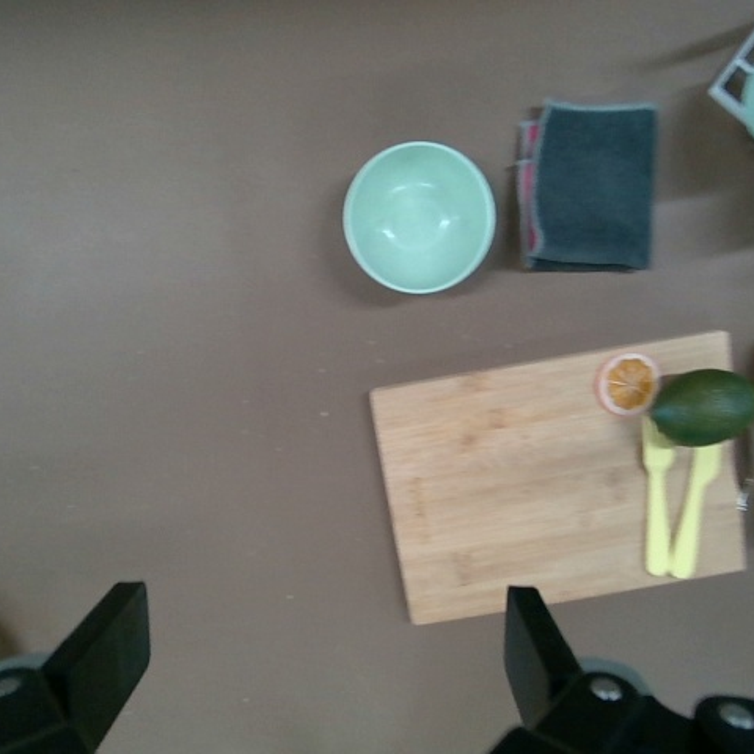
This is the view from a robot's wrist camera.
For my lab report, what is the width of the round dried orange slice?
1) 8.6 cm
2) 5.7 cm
2

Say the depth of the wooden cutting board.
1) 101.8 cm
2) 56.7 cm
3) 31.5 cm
2

